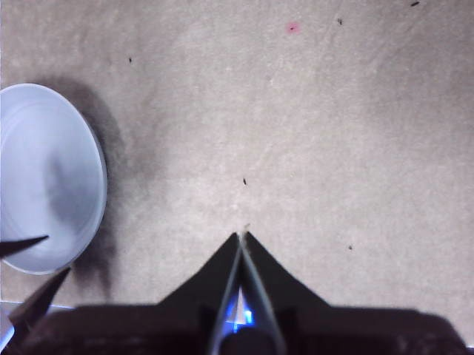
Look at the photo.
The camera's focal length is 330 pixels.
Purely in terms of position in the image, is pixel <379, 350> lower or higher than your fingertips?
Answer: Lower.
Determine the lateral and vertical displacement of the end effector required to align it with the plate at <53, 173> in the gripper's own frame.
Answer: Left: 21 cm, then down: 6 cm.
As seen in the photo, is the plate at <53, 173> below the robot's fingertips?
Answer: No.
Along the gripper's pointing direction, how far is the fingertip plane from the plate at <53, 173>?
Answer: 24 cm.
